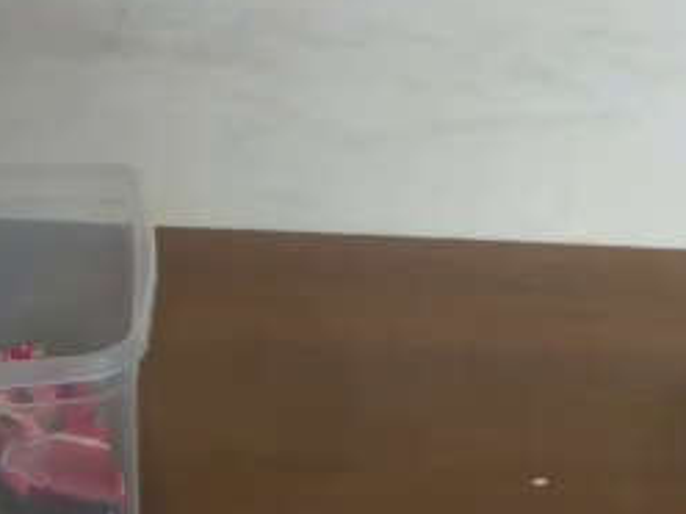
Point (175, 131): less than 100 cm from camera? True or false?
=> True
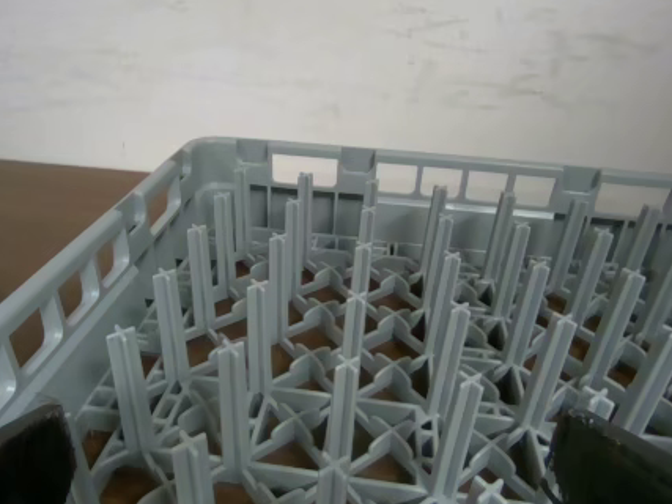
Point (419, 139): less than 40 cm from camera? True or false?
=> False
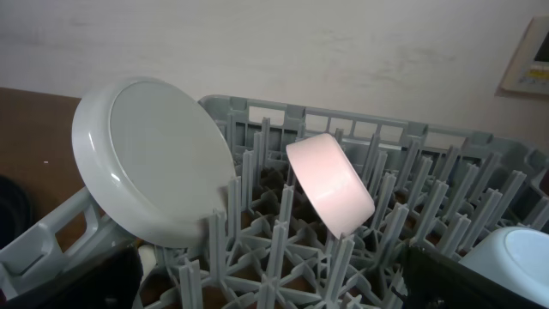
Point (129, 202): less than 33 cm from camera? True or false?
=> True
